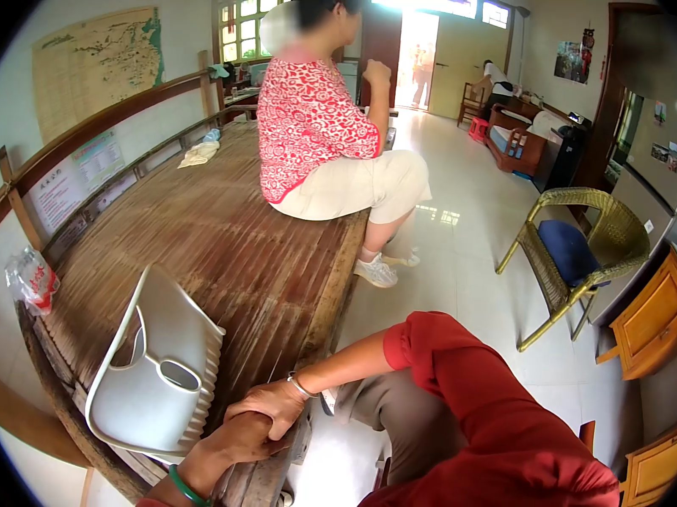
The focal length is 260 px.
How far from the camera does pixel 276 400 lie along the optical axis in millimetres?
327

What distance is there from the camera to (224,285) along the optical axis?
61.4 cm

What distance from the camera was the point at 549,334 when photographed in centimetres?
100.3

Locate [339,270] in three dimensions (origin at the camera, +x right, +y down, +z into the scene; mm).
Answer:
(2, 43, 653)

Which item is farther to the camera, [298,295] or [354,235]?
[354,235]

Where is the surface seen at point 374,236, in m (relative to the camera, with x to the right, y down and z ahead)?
(0.115, -0.053, 0.818)

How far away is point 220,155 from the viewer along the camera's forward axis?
1229 mm

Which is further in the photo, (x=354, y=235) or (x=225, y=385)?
(x=354, y=235)

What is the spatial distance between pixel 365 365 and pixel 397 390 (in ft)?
0.191

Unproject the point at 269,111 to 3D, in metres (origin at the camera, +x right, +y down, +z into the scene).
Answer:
(-0.187, -0.376, 0.600)

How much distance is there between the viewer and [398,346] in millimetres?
314

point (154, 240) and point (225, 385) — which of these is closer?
point (225, 385)

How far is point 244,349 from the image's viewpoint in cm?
49.0

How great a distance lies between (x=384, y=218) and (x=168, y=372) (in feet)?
2.150

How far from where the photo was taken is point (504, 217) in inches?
76.85

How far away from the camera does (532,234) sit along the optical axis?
1.069m

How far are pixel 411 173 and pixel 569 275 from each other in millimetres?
844

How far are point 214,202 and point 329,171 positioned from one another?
506 mm

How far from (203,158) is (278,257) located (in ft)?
2.980

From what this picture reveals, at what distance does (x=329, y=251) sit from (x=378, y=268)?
28.0 cm

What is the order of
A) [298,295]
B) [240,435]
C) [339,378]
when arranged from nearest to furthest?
[240,435] → [339,378] → [298,295]

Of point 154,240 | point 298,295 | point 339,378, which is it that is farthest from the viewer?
point 154,240

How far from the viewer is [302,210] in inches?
29.22
